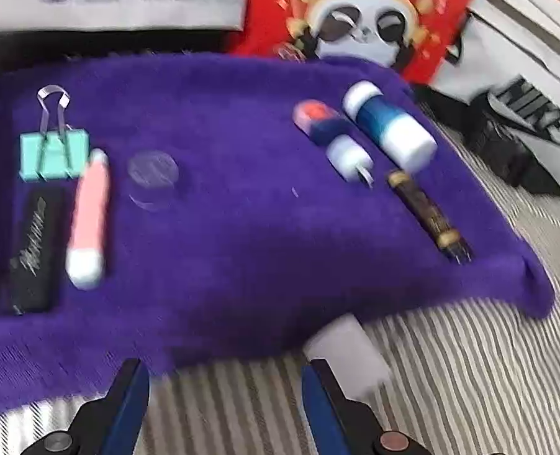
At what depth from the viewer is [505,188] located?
340mm

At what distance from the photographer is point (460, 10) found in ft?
1.03

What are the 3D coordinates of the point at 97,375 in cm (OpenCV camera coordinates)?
(-7.1, 5.7, 12.9)

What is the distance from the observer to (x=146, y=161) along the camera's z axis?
0.20 metres

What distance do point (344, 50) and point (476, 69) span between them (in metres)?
0.16

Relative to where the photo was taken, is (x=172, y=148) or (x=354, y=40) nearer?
(x=172, y=148)

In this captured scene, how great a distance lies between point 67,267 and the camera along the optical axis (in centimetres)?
15.9

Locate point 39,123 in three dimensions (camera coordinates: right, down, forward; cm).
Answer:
(-15.9, -7.6, 21.5)

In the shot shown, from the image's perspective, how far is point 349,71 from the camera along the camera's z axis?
309mm

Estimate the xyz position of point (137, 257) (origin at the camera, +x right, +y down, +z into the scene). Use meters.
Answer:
(-0.070, 0.014, 0.177)

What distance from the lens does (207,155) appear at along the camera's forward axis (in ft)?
0.78

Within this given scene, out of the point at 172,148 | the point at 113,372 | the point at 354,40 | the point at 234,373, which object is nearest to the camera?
the point at 113,372

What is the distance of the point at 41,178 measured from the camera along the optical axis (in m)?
0.19

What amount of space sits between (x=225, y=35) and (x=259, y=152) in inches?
4.75

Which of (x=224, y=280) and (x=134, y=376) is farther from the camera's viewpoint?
(x=224, y=280)

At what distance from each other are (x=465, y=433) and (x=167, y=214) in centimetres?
20.1

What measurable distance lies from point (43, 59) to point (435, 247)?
32.2 centimetres

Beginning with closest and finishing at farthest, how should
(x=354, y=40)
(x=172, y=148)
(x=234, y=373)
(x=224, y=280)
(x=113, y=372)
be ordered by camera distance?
1. (x=113, y=372)
2. (x=234, y=373)
3. (x=224, y=280)
4. (x=172, y=148)
5. (x=354, y=40)

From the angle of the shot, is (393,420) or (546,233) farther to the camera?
(546,233)

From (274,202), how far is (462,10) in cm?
30.1

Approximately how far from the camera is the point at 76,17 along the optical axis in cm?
19.5

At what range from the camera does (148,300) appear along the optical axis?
164 mm

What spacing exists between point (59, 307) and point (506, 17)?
0.46m
